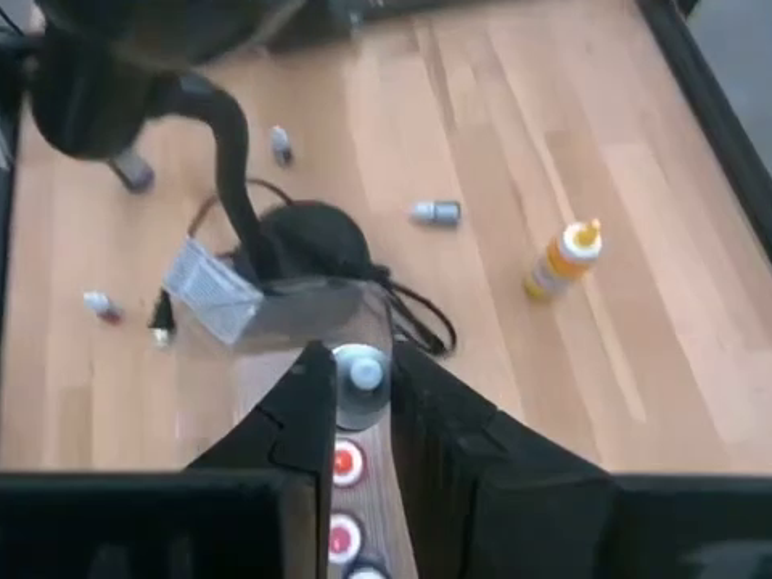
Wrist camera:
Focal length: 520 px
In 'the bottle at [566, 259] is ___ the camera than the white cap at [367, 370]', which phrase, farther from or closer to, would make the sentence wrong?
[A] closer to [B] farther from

[A]

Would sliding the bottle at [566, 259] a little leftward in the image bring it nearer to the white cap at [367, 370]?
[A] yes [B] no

[A]

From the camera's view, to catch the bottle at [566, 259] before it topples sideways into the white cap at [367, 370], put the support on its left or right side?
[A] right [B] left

[B]

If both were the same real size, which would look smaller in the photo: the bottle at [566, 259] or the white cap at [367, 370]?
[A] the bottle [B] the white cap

[A]

